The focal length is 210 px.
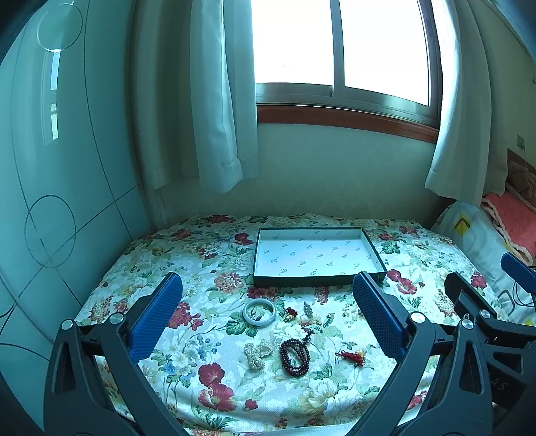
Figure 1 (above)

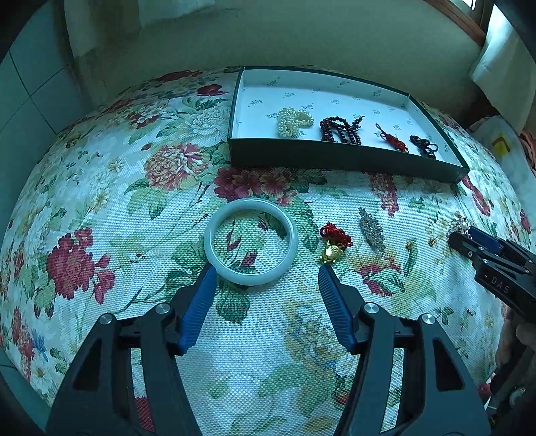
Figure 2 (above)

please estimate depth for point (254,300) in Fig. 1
About 42.1cm
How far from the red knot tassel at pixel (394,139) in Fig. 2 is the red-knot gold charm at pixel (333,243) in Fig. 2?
About 18.6cm
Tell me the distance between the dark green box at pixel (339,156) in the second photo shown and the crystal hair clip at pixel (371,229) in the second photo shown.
About 7.4cm
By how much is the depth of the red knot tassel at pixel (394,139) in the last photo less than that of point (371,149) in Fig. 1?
49.0cm
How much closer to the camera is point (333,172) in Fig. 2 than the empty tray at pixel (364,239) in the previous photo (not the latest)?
38.6cm
